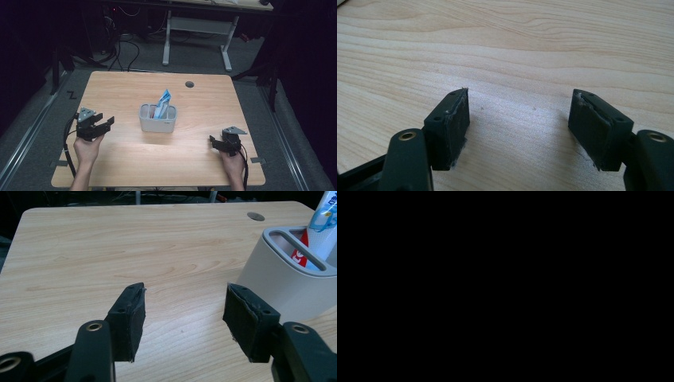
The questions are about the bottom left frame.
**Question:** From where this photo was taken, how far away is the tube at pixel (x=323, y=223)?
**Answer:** 18.6 centimetres.

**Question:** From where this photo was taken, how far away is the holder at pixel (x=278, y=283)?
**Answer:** 17.3 centimetres.

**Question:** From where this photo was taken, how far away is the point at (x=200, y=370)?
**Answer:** 19.4 centimetres.

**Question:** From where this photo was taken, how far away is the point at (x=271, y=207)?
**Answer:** 53.1 centimetres.

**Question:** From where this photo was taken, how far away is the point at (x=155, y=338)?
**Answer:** 21.2 centimetres.

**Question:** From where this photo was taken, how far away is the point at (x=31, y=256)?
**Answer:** 27.5 centimetres.

